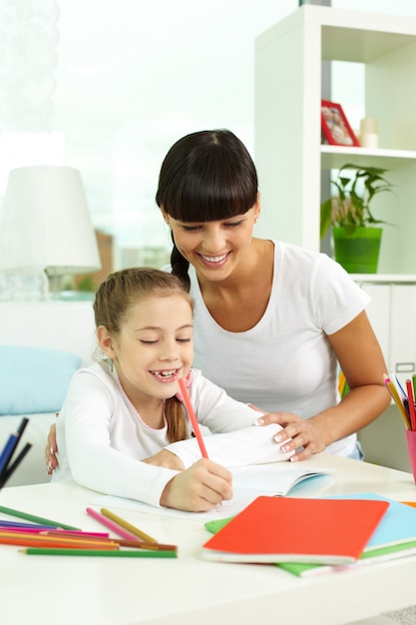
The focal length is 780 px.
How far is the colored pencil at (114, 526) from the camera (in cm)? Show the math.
Opposite edges: (85, 509), (136, 541)
True span across the view: about 6.0 cm
Span in pixels = sqrt((136 - 85)^2 + (541 - 509)^2) = 60 px
Distance = focal length * true span / span in pixels = 780 * 6.0 / 60 = 78.0 cm
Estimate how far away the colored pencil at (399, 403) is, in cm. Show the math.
Opposite edges: (385, 375), (410, 428)
True span across the view: about 7.9 cm
Span in pixels = sqrt((410 - 385)^2 + (428 - 375)^2) = 59 px
Distance = focal length * true span / span in pixels = 780 * 7.9 / 59 = 104.4 cm
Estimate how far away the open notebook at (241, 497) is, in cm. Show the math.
Opposite edges: (113, 511), (323, 468)
True span across the view: about 26.1 cm
Span in pixels = sqrt((323 - 113)^2 + (511 - 468)^2) = 214 px
Distance = focal length * true span / span in pixels = 780 * 26.1 / 214 = 95.1 cm
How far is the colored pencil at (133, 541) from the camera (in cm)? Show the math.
Opposite edges: (104, 524), (176, 551)
True span across the view: about 7.0 cm
Span in pixels = sqrt((176 - 104)^2 + (551 - 524)^2) = 77 px
Distance = focal length * true span / span in pixels = 780 * 7.0 / 77 = 70.9 cm
